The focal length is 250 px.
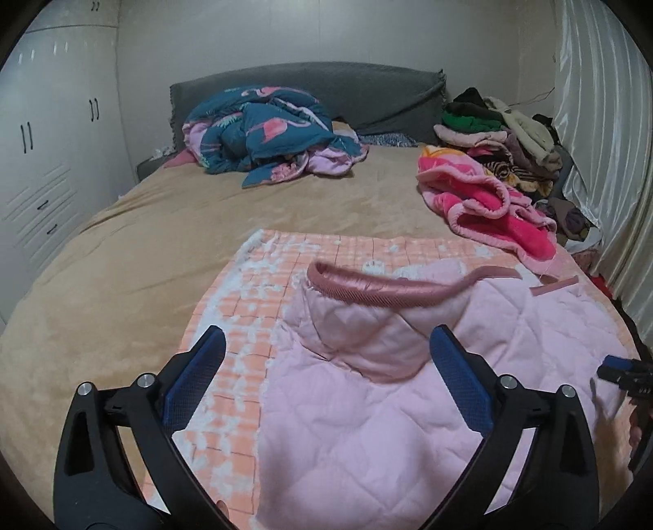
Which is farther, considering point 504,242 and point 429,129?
point 429,129

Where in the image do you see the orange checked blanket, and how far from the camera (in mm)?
(253, 294), 440 mm

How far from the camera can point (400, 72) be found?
1.448 metres

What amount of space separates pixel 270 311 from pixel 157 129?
92.14 inches

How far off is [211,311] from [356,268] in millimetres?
288

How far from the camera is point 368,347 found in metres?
0.207

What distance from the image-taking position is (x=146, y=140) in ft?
5.664

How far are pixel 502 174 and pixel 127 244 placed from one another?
6.246 ft

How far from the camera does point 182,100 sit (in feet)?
4.644

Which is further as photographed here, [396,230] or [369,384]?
[396,230]

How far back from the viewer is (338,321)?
0.670 ft

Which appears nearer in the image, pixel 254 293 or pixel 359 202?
pixel 254 293

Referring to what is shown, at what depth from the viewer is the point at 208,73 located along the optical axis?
144.8 cm

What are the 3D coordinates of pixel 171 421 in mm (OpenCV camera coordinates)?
(-48, 49, 56)

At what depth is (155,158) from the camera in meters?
1.669

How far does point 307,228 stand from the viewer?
2.090 ft

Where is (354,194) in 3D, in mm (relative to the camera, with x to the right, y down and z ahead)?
(93, -239, 820)

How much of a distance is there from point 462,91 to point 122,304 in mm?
2465
